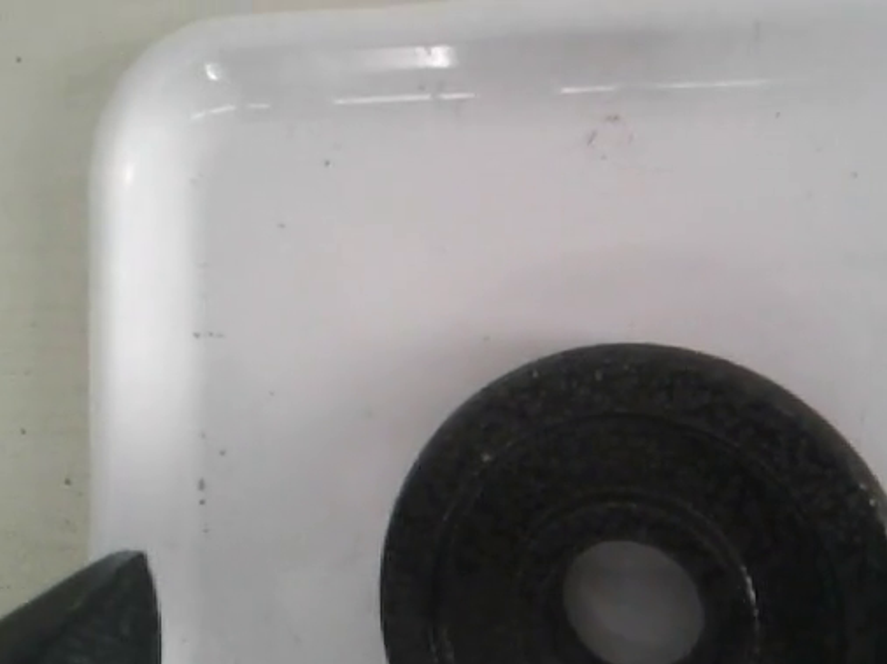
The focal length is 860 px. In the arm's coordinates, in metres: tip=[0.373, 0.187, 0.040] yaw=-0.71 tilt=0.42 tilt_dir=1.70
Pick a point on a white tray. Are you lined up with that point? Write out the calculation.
White tray: at (360, 211)
Going straight down, the gripper lands at: (575, 556)
Error right in the picture ≈ -0.047 m
Error up in the picture ≈ 0.060 m
Picture right, in the arm's axes = (cos(yaw), sin(yaw)) = (cos(-0.71), sin(-0.71)) = (0.758, -0.652)
Picture up, in the arm's axes = (-sin(yaw), cos(yaw)) = (0.652, 0.758)
Move = error right × picture right + error up × picture up = -0.047 × (0.758, -0.652) + 0.060 × (0.652, 0.758) = (0.003, 0.076) m
New position = tip + move = (0.373, 0.187) + (0.003, 0.076) = (0.376, 0.263) m
Distance to move = √(0.003² + 0.076²) = 0.076 m
Lined up (within 0.02 m)? 0.076 ≥ 0.02, so no
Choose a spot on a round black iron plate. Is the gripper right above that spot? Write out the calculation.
Round black iron plate: at (667, 447)
Going straight down, the gripper lands at: (575, 556)
Error right in the picture ≈ 0.015 m
Error up in the picture ≈ 0.019 m
Picture right, in the arm's axes = (cos(yaw), sin(yaw)) = (cos(-0.71), sin(-0.71)) = (0.758, -0.652)
Picture up, in the arm's axes = (-sin(yaw), cos(yaw)) = (0.652, 0.758)
Move = error right × picture right + error up × picture up = 0.015 × (0.758, -0.652) + 0.019 × (0.652, 0.758) = (0.024, 0.005) m
New position = tip + move = (0.373, 0.187) + (0.024, 0.005) = (0.397, 0.192) m
Distance to move = √(0.024² + 0.005²) = 0.025 m
Lined up (within 0.02 m)? 0.025 ≥ 0.02, so no
